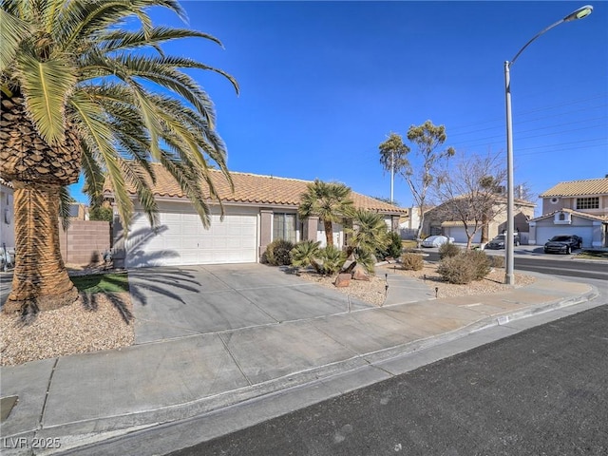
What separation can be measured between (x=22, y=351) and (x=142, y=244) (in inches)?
332

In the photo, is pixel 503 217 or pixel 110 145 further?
pixel 503 217

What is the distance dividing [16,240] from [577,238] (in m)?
39.4

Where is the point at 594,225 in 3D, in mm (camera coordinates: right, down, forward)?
(27773, -227, 31297)

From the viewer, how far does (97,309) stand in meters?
6.28

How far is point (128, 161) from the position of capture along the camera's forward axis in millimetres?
8031

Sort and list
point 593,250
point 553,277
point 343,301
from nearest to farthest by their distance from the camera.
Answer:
point 343,301 → point 553,277 → point 593,250

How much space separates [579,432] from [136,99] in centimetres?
691

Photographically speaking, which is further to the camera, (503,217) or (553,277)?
(503,217)

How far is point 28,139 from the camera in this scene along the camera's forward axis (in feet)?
16.7

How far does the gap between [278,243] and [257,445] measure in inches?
443

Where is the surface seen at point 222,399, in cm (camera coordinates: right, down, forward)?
(-96, 202, 386)

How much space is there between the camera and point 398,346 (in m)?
5.53

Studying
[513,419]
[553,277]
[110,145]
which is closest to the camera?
[513,419]

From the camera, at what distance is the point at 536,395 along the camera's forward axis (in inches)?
156

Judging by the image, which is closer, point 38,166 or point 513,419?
point 513,419

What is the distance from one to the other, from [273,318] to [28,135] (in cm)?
524

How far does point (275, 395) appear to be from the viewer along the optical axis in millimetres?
4051

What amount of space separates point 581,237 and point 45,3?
41.2m

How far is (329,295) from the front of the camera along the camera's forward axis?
8867 millimetres

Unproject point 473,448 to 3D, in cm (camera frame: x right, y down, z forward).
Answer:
(157, 204, 303)

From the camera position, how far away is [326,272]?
445 inches

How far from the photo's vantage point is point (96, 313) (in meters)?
6.05
